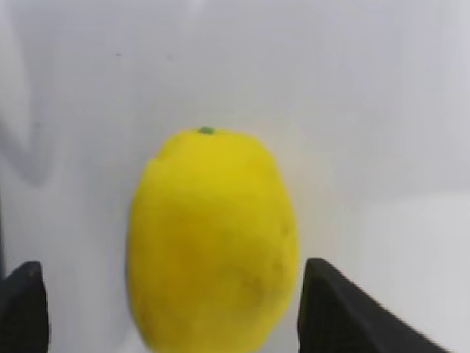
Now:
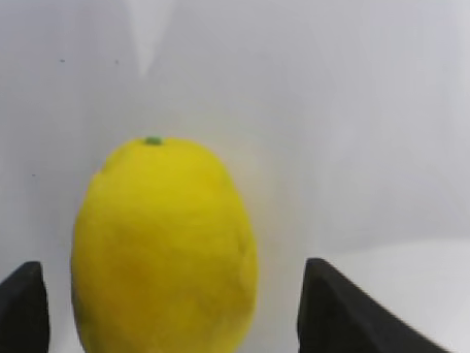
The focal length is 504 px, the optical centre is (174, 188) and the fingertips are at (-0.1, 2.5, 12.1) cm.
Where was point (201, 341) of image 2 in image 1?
[243, 316]
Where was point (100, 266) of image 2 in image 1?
[153, 245]
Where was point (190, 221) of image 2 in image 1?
[237, 204]
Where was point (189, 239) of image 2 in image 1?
[236, 221]
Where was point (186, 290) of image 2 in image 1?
[231, 268]
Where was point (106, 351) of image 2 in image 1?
[154, 323]
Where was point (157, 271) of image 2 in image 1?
[207, 251]
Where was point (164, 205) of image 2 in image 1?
[216, 191]
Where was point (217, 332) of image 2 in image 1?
[258, 309]
